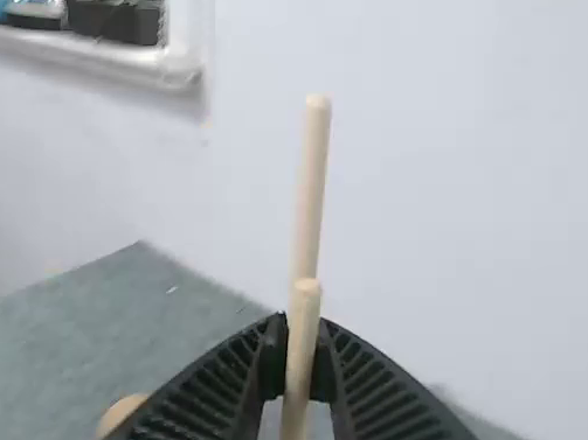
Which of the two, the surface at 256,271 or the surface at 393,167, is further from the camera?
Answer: surface at 256,271
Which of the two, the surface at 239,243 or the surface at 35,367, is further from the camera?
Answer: surface at 239,243
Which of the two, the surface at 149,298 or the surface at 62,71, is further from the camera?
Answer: surface at 62,71
